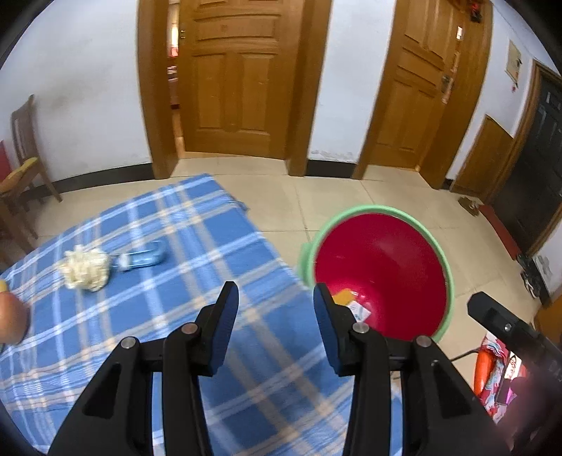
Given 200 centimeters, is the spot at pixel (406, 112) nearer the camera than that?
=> Yes
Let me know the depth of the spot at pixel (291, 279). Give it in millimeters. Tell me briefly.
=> In this image, the depth of the spot at pixel (291, 279) is roughly 227 millimeters.
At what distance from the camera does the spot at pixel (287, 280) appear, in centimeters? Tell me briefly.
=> Along the camera's viewing axis, the spot at pixel (287, 280) is 22.6 centimeters out.
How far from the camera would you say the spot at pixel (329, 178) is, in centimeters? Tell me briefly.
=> The camera is separated from the spot at pixel (329, 178) by 139.2 centimeters.
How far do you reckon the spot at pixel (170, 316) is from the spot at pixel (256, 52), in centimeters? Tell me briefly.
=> Straight-line distance, the spot at pixel (170, 316) to the spot at pixel (256, 52): 137.9 centimeters.
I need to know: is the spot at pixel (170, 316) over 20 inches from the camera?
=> No
